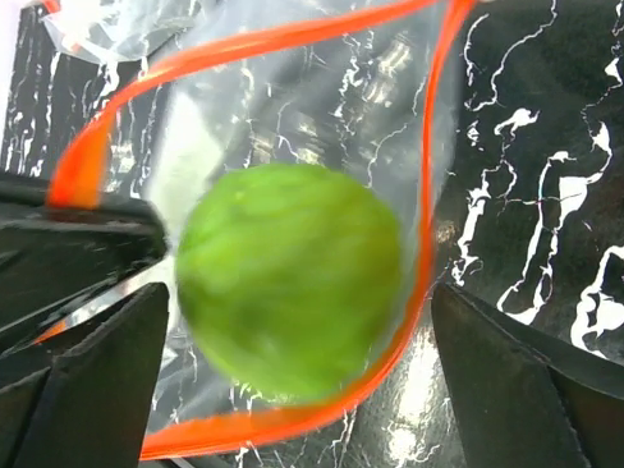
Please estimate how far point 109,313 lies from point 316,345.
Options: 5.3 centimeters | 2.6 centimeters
5.3 centimeters
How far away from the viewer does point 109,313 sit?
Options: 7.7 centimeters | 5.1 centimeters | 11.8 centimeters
11.8 centimeters
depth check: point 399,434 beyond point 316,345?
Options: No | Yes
Yes
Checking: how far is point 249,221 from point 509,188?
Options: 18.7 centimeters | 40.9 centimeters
18.7 centimeters
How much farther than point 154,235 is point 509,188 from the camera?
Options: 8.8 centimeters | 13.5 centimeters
13.5 centimeters
